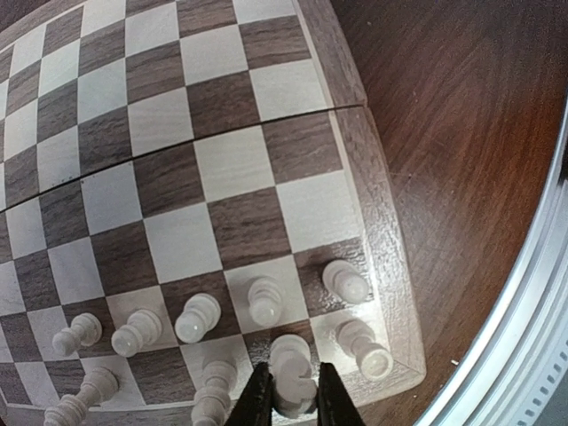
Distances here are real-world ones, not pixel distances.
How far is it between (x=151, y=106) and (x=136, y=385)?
0.448 ft

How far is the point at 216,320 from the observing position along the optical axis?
11.9 cm

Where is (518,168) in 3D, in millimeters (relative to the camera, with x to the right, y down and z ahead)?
(156, -37, 164)

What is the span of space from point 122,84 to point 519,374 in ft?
1.037

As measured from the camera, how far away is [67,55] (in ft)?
0.397

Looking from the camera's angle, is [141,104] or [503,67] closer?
[141,104]

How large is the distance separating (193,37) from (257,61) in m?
0.037

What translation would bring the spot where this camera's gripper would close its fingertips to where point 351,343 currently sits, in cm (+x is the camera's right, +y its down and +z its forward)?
(2.3, -0.2, 2.4)

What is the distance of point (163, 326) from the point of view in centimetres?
12.2

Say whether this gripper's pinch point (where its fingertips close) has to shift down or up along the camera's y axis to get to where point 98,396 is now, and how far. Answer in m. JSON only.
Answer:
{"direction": "down", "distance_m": 0.029}

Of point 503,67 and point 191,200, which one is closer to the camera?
point 191,200

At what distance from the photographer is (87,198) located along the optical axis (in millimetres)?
120

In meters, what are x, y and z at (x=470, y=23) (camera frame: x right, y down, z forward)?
(0.136, -0.151, 0.165)

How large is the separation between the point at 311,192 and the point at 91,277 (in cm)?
11.2

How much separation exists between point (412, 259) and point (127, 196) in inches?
5.88

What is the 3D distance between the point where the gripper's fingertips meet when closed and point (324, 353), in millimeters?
37

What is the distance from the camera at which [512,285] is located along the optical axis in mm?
161

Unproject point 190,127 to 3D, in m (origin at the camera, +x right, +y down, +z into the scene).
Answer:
(-0.046, -0.042, 0.125)

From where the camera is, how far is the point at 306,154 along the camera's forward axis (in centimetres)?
12.8

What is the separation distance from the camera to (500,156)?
16.3cm

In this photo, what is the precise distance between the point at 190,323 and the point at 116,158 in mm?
84

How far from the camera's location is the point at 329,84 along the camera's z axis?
0.129 m

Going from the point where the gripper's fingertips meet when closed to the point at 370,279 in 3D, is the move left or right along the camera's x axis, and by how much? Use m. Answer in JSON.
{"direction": "right", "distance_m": 0.034}

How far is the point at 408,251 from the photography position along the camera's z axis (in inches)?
6.15
